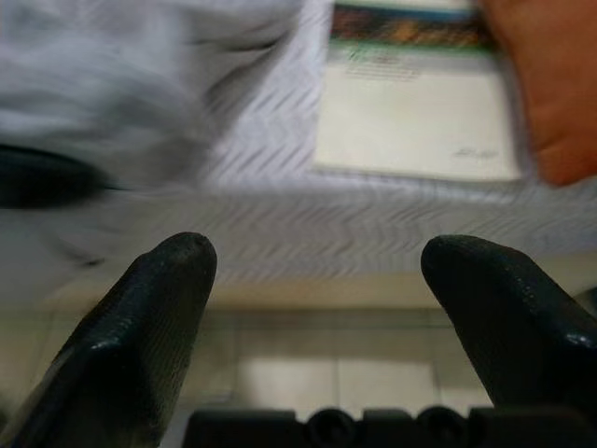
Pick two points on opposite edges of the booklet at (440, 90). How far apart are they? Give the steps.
Physical size: about 20.0 cm
Opposite edges: (325, 80), (509, 96)
Size in pixels = sqrt((509 - 325)^2 + (96 - 80)^2) = 185 px
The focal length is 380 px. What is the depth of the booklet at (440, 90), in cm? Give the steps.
Distance from the camera = focal length * physical size / size in pixels = 380 * 20.0 / 185 = 41.1 cm
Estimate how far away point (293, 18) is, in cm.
46.6
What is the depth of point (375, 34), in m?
0.453
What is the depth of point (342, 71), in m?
0.423
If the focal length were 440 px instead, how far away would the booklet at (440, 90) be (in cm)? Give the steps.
Distance from the camera = focal length * physical size / size in pixels = 440 * 20.0 / 185 = 47.6 cm
